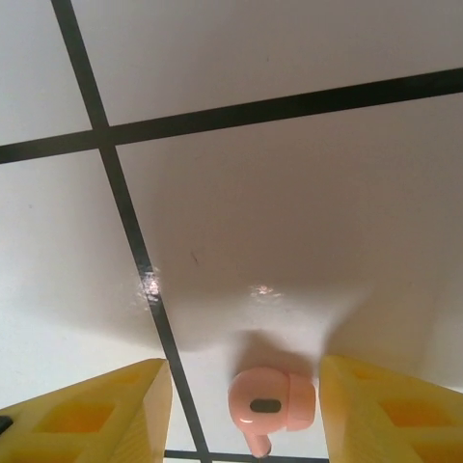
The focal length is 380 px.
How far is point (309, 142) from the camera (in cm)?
7.2
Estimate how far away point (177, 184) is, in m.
0.081
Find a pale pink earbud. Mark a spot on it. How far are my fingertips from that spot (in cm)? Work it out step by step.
Where the fingertips would meet: at (244, 376), depth ≈ 9.3 cm
Pale pink earbud: at (269, 400), depth ≈ 8.8 cm
Forward = object depth - fingertip depth = 8.8 - 9.3 = -0.5 cm
Right of the fingertips ≈ 0.6 cm
Down from the fingertips ≈ 0.4 cm
Distance = √(forward² + right² + down²) = √((-0.5)² + 0.6² + 0.4²) = 0.9 cm
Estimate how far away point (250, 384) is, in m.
0.090
